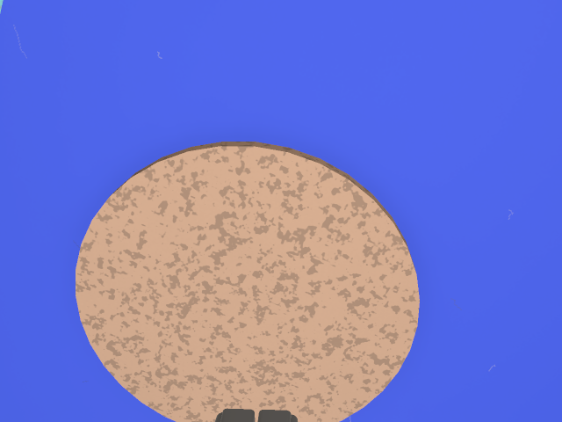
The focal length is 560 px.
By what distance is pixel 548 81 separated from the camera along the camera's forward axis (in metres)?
0.132

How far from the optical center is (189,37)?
0.135 meters

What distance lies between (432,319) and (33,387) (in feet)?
0.418

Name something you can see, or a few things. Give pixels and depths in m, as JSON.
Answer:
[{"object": "coaster", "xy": [247, 286], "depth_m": 0.157}]

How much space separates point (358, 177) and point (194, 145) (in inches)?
1.71

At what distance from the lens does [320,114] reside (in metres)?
0.140

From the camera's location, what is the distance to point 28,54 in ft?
0.460

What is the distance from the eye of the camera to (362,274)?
153mm

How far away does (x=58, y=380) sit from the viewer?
182 millimetres

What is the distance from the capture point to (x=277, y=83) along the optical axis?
0.453ft

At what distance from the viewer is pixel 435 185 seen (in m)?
0.145

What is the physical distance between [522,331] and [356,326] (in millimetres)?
49

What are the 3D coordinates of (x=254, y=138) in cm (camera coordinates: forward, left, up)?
(14.4, 0.7, 1.9)

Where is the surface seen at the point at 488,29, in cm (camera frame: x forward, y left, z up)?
(12.9, -4.8, 4.2)

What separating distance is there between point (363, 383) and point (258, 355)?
0.108 ft
